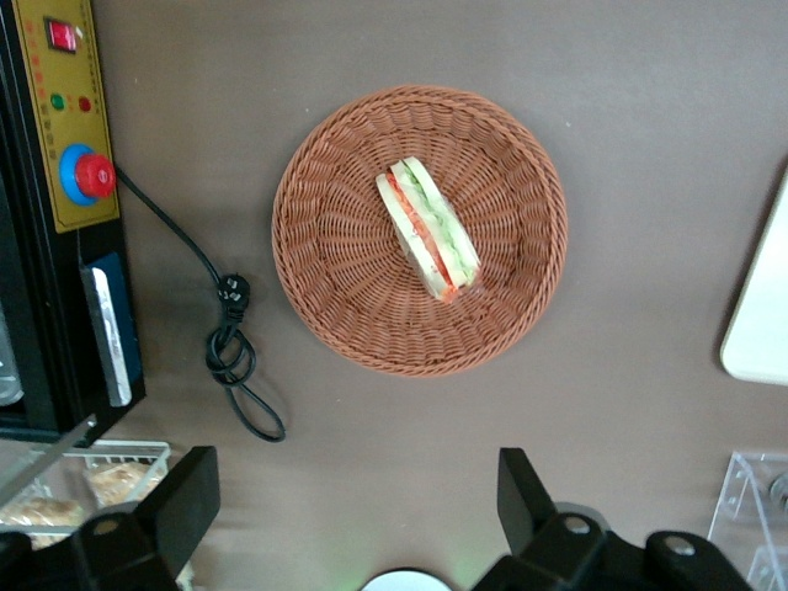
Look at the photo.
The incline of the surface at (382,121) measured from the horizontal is 60°.
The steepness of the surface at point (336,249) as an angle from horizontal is 4°.
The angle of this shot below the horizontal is 71°.
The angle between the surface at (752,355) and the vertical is 89°.
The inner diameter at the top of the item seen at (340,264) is 11 inches.
